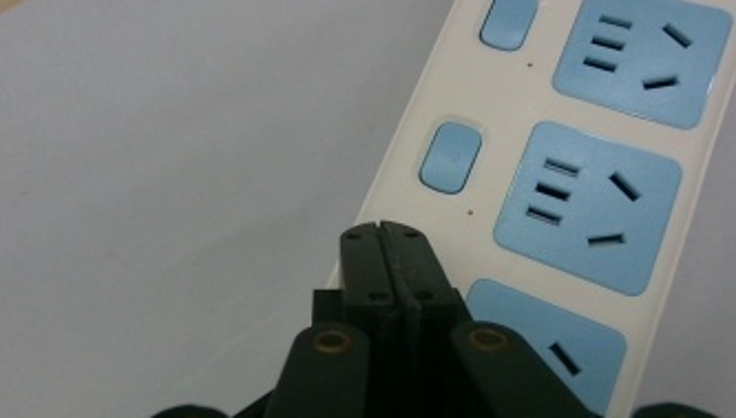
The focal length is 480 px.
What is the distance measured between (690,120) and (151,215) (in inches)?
6.06

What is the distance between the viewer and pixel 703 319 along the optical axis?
0.131m

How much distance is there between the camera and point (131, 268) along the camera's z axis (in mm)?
150

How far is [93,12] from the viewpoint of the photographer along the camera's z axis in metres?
0.184

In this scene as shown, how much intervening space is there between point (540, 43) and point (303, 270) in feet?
0.296

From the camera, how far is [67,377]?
141mm

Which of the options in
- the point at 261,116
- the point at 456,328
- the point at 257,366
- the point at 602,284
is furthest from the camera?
the point at 261,116

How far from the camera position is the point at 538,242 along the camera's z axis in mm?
111

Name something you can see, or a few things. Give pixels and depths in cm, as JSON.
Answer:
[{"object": "power strip", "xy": [577, 186], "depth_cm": 11.4}]

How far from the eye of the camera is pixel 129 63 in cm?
17.5

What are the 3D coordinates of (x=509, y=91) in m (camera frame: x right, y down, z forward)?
(0.035, -0.029, 0.124)

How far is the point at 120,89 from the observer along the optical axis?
0.564 ft

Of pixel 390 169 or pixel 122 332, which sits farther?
pixel 122 332

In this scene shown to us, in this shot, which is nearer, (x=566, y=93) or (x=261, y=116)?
(x=566, y=93)

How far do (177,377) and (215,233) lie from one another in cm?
4.5

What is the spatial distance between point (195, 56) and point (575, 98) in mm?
128

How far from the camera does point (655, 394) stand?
126 mm

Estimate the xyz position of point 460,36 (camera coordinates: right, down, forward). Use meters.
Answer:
(0.024, -0.045, 0.130)
